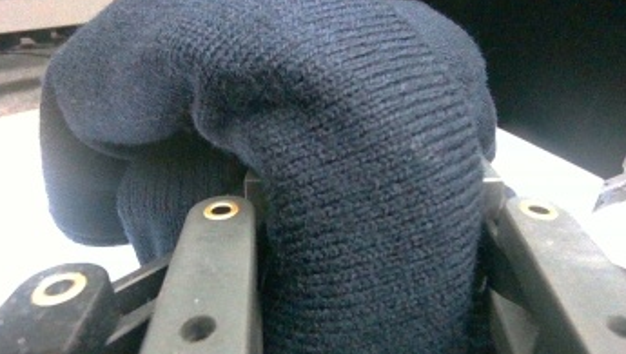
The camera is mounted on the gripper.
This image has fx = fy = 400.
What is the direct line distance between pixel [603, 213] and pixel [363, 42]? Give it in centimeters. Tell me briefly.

From pixel [603, 213] to pixel [363, 42] it is 45.7 cm.

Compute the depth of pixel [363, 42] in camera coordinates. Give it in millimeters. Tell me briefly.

Relative to the camera, pixel [363, 42] sits at a depth of 69 mm.

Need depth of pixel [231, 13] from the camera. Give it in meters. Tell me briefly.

Pixel [231, 13] lies at roughly 0.072 m from the camera.

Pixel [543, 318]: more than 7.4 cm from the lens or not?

no

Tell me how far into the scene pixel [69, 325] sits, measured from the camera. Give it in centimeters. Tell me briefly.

Along the camera's viewing axis, pixel [69, 325] is 5.2 cm out.

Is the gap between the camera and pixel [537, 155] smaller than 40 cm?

no

